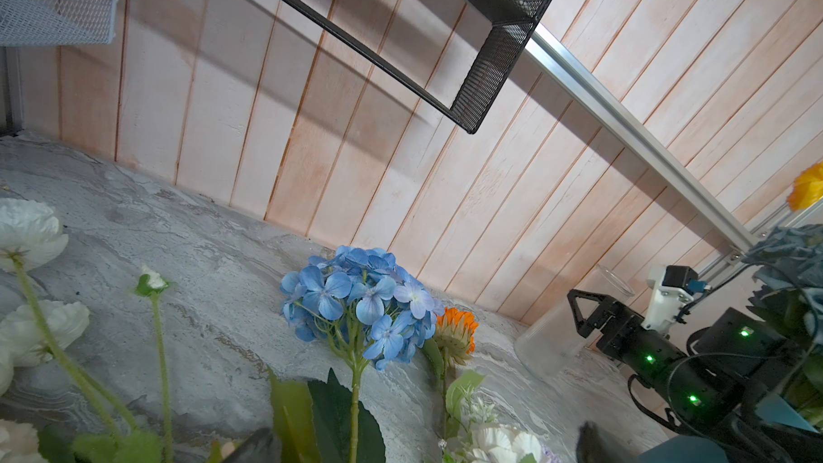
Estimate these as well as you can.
- I need to line up with the fuzzy green stem seen at column 155, row 297. How far sideways? Use meters. A rough figure will do. Answer in JSON. Use signs: + is right.
- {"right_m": -0.22}
- Is the fuzzy green stem seen at column 155, row 297 beyond where the jaws end up after a 0.08 m advance along their pointing direction? Answer in JSON.
- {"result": true}
